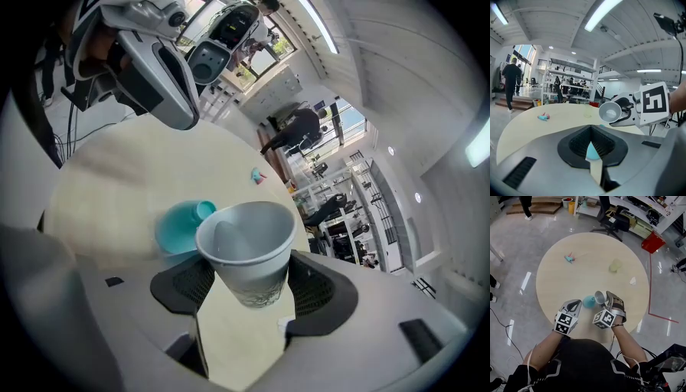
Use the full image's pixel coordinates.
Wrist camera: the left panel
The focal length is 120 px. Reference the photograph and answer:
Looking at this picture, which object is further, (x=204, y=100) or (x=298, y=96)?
(x=298, y=96)

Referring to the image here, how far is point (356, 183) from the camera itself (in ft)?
5.07

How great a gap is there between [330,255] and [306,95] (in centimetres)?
477.2

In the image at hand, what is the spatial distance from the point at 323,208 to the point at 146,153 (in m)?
1.61

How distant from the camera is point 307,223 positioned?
1377 mm

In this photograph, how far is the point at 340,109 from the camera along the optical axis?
11.598 ft

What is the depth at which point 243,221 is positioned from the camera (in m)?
0.10

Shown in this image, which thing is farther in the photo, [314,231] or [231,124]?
[231,124]

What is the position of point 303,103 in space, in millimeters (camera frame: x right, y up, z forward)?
(1898, 3207, 3196)

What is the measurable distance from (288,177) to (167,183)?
9.541 ft

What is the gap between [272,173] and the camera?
0.65 metres

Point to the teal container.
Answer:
(178, 228)

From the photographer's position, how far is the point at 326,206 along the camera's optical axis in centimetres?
126.9

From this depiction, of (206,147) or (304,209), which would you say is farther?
(304,209)

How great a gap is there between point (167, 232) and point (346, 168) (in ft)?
7.24

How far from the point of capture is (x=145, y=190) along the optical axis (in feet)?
0.59

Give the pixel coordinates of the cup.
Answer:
(249, 245)

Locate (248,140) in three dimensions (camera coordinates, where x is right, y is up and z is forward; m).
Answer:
(-0.018, 1.322, 2.629)

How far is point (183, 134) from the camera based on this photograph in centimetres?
30.2
